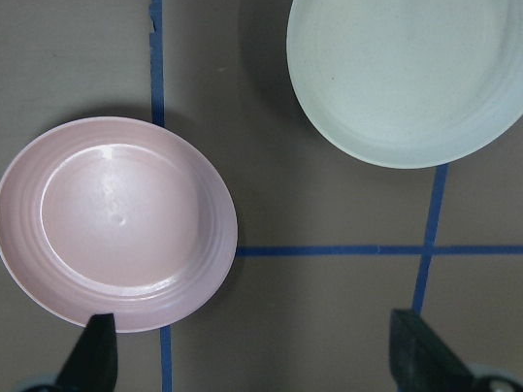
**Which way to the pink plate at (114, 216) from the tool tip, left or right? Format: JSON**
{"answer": "left"}

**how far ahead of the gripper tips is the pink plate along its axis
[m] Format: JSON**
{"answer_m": 0.235}

